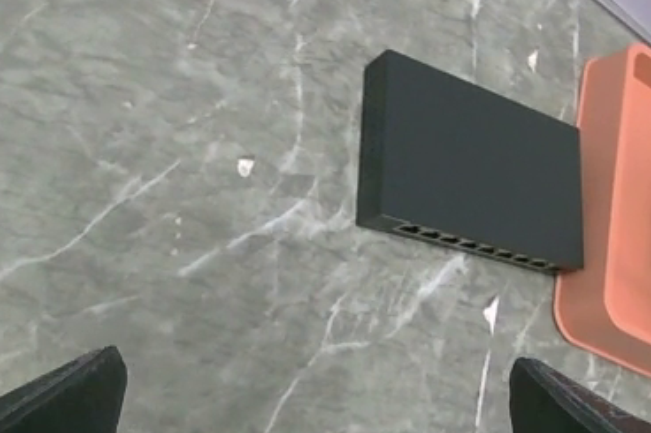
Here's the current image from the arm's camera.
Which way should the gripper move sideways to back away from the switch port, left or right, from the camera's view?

left

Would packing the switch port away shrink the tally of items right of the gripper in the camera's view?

yes

